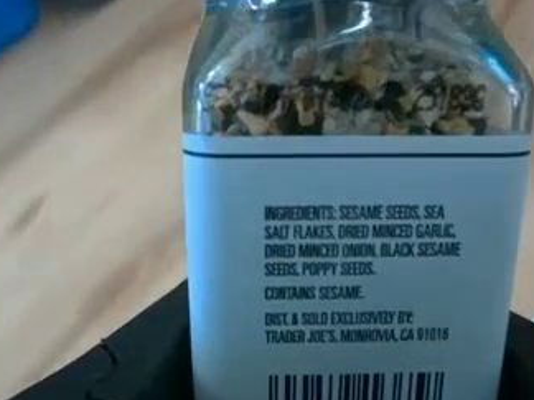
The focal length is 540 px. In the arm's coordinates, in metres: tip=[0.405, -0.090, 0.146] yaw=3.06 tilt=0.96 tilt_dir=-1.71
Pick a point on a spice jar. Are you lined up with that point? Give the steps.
Spice jar: at (360, 89)
Going straight down, the gripper lands at: (321, 299)
Error right in the picture ≈ -0.006 m (measured parallel to the ground, though from here the point appears right of the landing spot)
Error up in the picture ≈ -0.003 m
Picture right, in the arm's axes = (cos(yaw), sin(yaw)) = (cos(3.06), sin(3.06)) = (-0.997, 0.082)
Picture up, in the arm's axes = (-sin(yaw), cos(yaw)) = (-0.082, -0.997)
Move = error right × picture right + error up × picture up = -0.006 × (-0.997, 0.082) + (-0.003) × (-0.082, -0.997) = (0.006, 0.002) m
Goal = tip + move = (0.405, -0.090) + (0.006, 0.002) = (0.411, -0.088) m
Length of the move = √(0.006² + 0.002²) = 0.006 m
Lined up (within 0.02 m)? 0.006 < 0.02, so yes
